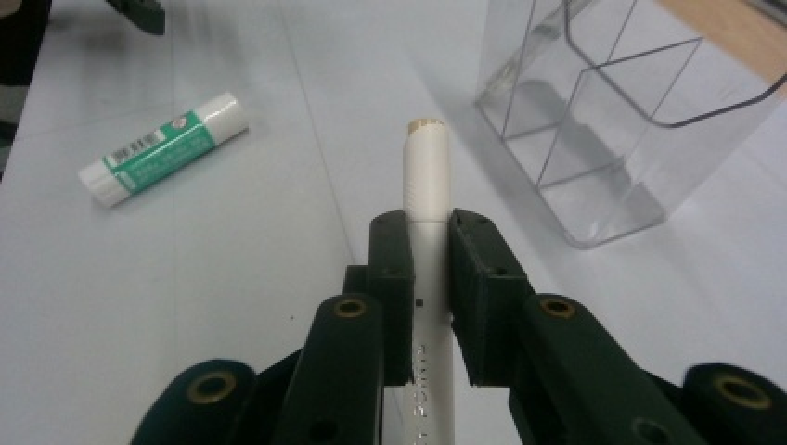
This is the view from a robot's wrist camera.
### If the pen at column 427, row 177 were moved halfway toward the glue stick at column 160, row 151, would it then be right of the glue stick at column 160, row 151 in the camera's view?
Yes.

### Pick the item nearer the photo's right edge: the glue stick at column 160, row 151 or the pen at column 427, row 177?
The pen.

